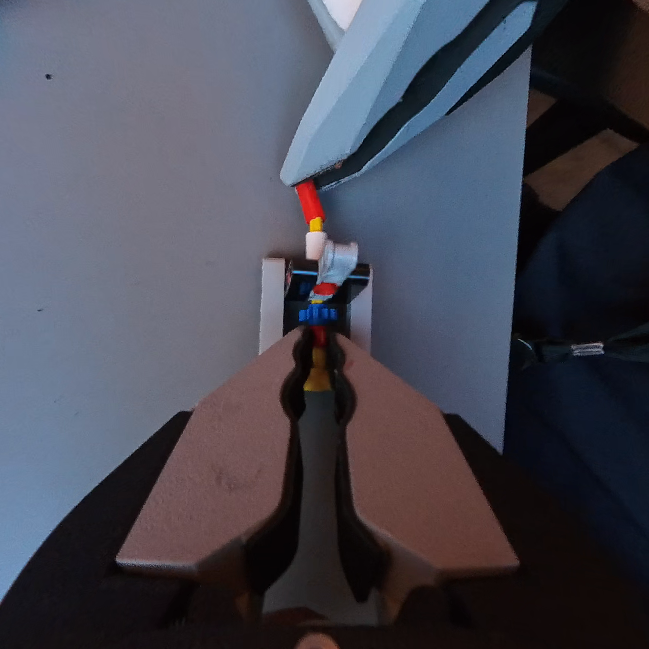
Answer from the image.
1. i need the depth for the point at (x=388, y=0)
a: 123 millimeters
b: 220 millimeters
a: 123 millimeters
2. i need the depth for the point at (x=108, y=376)
a: 127 millimeters
b: 228 millimeters
a: 127 millimeters
3. i need the depth for the point at (x=520, y=452)
a: 163 millimeters
b: 271 millimeters
c: 450 millimeters
d: 99 millimeters
b: 271 millimeters
4. i need the depth for the point at (x=424, y=238)
a: 111 millimeters
b: 194 millimeters
b: 194 millimeters
5. i need the depth for the point at (x=31, y=539)
a: 537 millimeters
b: 110 millimeters
c: 316 millimeters
d: 186 millimeters
b: 110 millimeters
6. i need the depth for the point at (x=6, y=228)
a: 82 millimeters
b: 122 millimeters
c: 182 millimeters
b: 122 millimeters
7. If I'm looking through this camera, how far away is the point at (x=19, y=412)?
a: 115 millimeters
b: 234 millimeters
a: 115 millimeters
